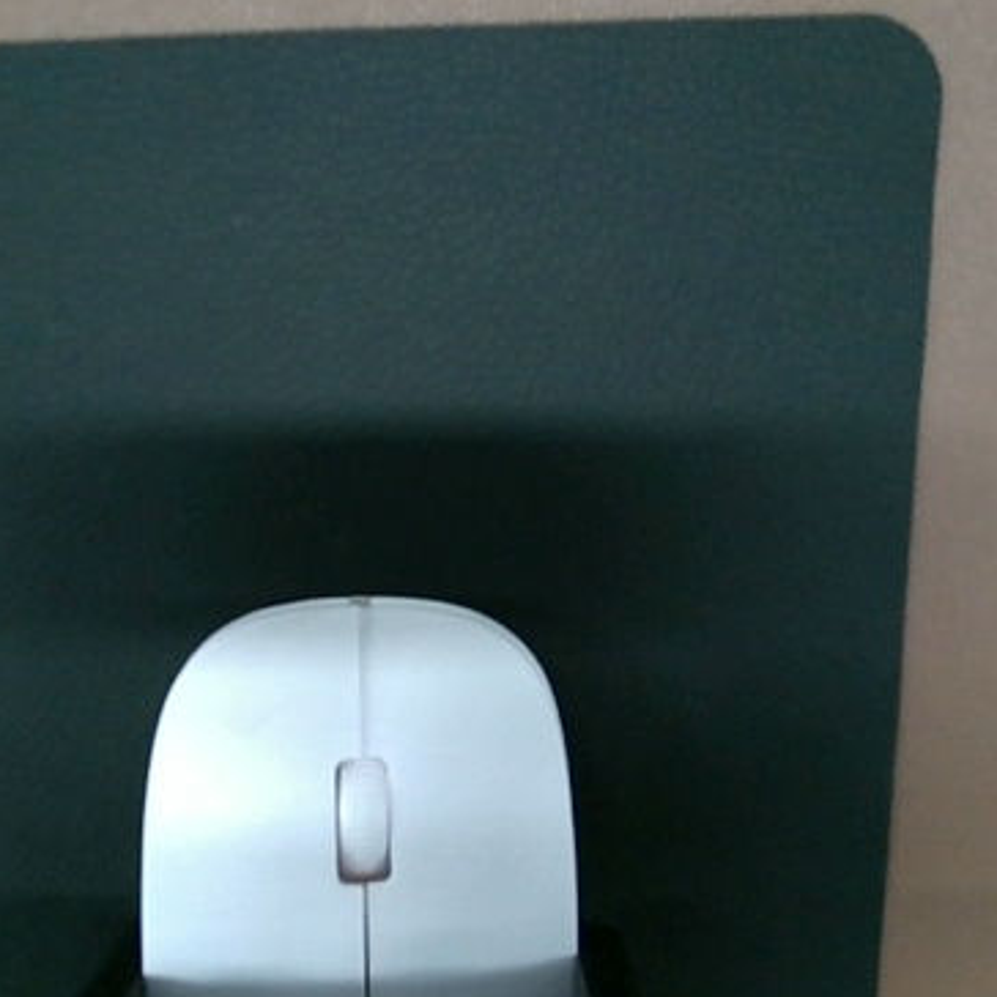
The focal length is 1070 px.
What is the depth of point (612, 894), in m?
0.168
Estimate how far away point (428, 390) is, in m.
0.150
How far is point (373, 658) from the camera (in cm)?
14.4
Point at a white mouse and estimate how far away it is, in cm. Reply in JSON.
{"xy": [362, 905], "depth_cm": 14.1}
